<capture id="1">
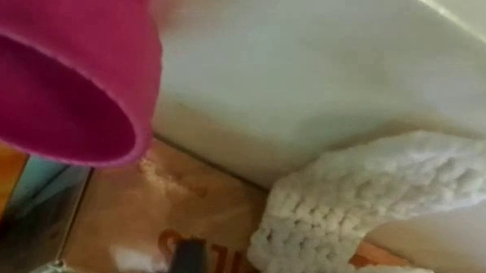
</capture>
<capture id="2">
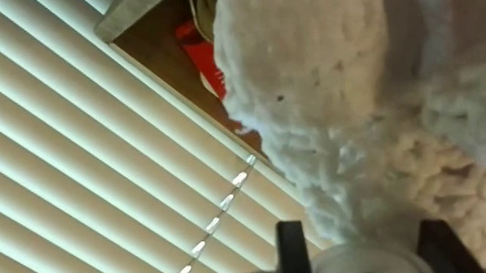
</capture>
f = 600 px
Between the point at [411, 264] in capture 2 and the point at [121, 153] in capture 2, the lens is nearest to the point at [411, 264] in capture 2.
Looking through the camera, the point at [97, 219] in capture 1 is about 0.191 metres away.
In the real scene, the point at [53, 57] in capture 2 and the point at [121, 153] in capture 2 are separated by 0.072 metres, point to point.
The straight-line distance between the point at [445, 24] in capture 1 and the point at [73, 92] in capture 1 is 0.091 metres.
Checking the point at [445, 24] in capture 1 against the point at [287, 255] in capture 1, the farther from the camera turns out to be the point at [287, 255] in capture 1.
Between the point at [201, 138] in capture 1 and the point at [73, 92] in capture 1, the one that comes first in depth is the point at [73, 92] in capture 1.
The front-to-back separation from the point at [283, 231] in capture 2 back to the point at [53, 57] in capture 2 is 0.213 metres.
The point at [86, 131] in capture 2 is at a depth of 0.376 metres.
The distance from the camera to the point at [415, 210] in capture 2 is 0.153 metres.
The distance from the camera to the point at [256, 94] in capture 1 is 0.172 metres.
